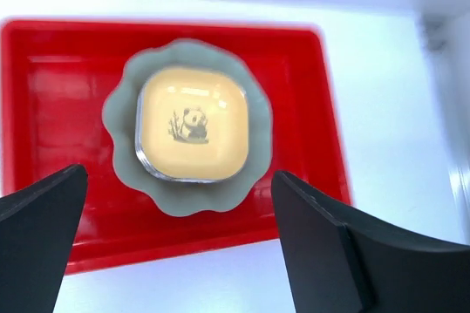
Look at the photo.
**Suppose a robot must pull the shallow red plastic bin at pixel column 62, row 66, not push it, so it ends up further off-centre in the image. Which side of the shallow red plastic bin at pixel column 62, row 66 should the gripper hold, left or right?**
left

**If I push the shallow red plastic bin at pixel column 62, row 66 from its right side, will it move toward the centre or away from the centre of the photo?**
away from the centre

